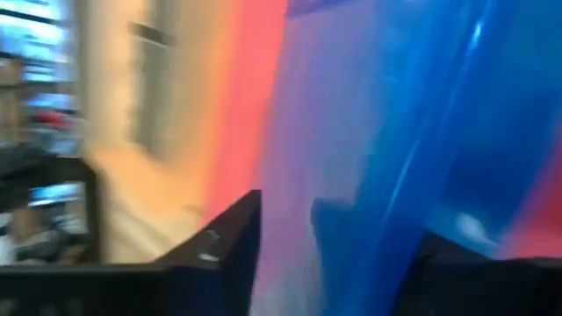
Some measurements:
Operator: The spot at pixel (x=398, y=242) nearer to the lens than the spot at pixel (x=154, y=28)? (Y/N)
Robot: Y
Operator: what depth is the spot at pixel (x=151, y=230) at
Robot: 16.4 inches
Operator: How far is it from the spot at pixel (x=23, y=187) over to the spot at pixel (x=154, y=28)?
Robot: 12.4 inches
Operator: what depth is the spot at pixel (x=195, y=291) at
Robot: 1.6 inches
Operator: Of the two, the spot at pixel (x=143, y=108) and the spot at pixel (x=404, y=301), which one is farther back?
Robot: The spot at pixel (x=143, y=108)
